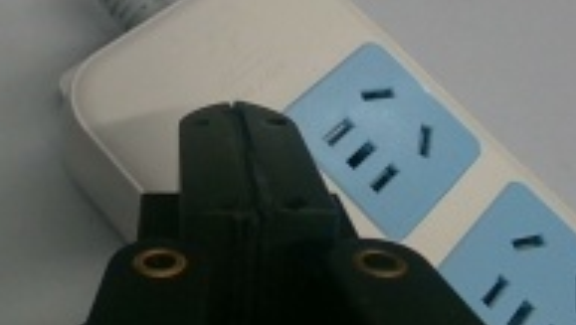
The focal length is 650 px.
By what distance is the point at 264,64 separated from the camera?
0.14 meters

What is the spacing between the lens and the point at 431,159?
141mm

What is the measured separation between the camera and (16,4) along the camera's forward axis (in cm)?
15.1

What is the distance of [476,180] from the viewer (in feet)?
0.47

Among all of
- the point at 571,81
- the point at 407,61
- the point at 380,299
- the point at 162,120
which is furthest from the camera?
the point at 571,81

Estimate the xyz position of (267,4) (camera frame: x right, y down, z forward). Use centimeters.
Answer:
(-0.5, -3.5, 14.2)

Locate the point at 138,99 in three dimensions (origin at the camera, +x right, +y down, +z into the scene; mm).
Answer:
(-29, -12, 123)

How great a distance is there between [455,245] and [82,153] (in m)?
0.07

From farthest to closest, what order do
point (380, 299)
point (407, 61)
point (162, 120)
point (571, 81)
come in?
point (571, 81) → point (407, 61) → point (162, 120) → point (380, 299)

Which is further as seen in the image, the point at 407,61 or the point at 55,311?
the point at 407,61

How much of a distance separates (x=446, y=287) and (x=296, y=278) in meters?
0.02

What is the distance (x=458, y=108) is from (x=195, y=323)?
0.10m

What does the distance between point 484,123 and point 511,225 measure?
0.06 metres

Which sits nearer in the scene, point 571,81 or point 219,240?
point 219,240

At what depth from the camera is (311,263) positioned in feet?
0.26

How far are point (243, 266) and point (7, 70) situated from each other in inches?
3.75

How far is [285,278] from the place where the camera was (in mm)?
81

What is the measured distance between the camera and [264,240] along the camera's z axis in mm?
79

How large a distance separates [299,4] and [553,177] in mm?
92

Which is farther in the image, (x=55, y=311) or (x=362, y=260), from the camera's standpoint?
(x=55, y=311)

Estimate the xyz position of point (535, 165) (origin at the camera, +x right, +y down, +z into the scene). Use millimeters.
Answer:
(66, 0, 191)

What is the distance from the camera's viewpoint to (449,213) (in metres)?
0.14

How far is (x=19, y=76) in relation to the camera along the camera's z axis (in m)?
0.14
